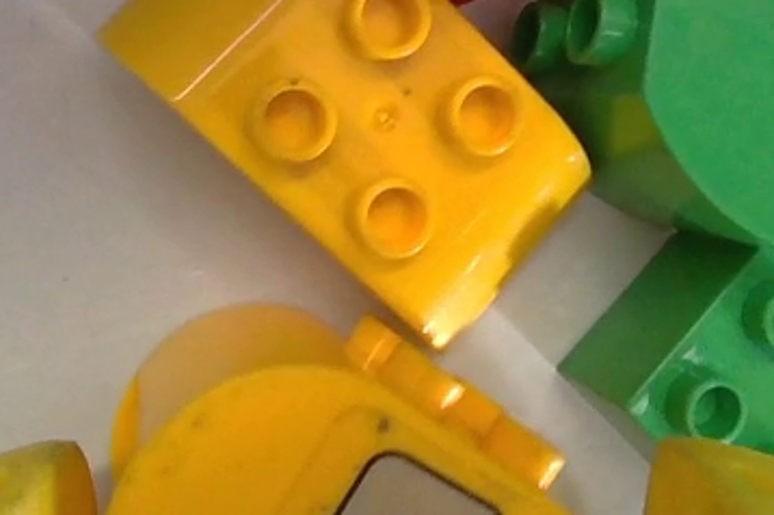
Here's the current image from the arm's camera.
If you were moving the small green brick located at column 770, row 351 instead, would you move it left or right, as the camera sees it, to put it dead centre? left
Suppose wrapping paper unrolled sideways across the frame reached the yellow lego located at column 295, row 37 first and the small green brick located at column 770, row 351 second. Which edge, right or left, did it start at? left
